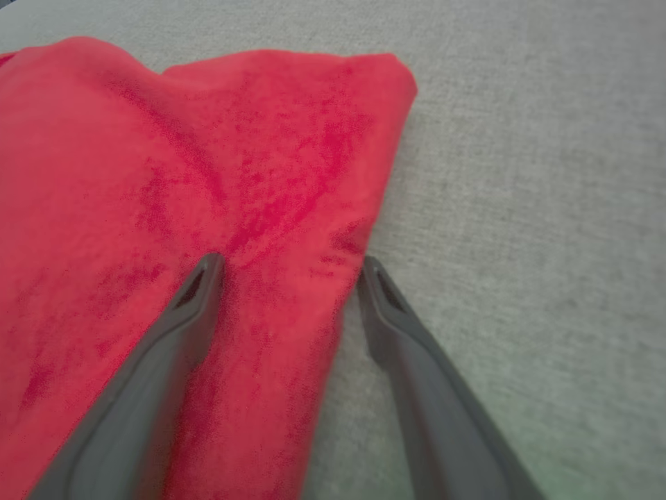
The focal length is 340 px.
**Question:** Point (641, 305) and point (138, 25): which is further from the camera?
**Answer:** Point (138, 25)

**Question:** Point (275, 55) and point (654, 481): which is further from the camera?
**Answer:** Point (275, 55)

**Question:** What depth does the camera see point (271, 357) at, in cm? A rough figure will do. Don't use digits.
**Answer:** Eight centimetres

